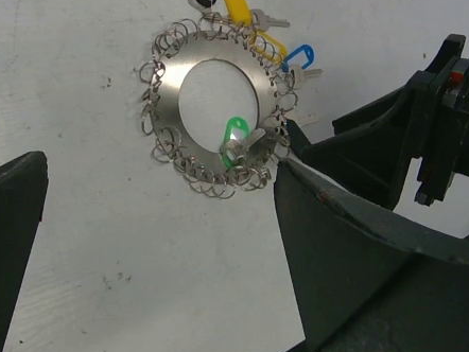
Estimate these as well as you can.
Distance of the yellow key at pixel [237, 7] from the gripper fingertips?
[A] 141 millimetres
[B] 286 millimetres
B
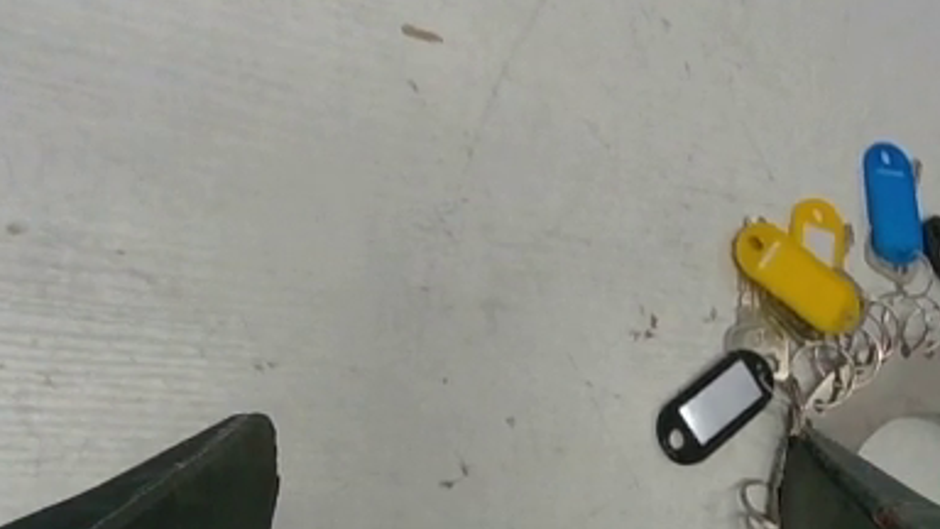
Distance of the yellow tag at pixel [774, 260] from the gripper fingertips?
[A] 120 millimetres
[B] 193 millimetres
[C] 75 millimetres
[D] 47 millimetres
B
